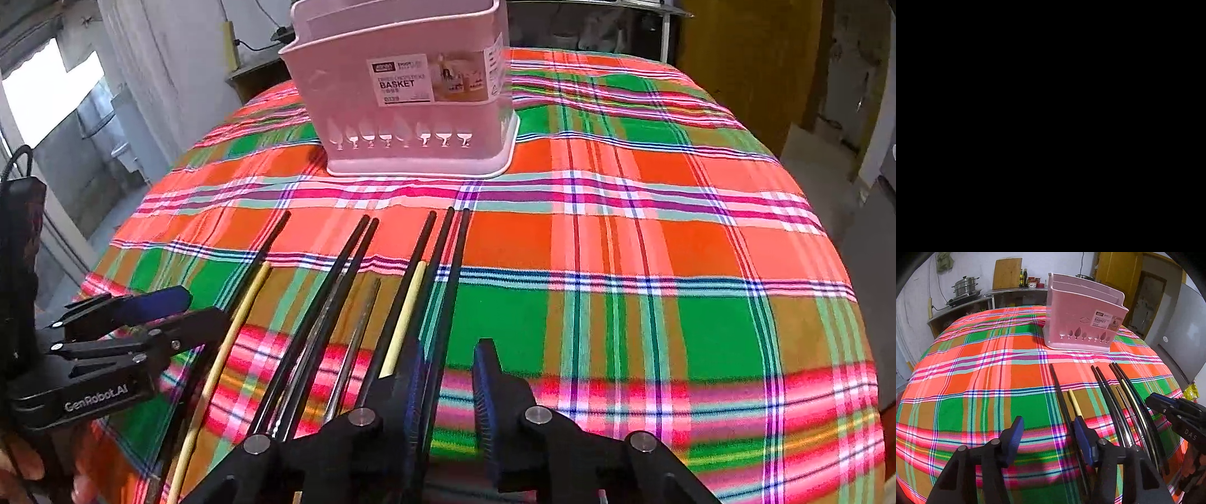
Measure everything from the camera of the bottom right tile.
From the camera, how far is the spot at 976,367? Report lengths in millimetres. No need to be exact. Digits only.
162
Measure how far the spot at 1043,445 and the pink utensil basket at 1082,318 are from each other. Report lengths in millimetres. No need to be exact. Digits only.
193
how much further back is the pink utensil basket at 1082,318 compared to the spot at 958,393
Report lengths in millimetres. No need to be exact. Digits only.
38
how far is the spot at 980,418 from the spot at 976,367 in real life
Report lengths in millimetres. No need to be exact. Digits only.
89
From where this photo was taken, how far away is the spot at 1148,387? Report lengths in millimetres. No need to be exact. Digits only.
181
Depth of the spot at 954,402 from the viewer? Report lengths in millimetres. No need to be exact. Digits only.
122
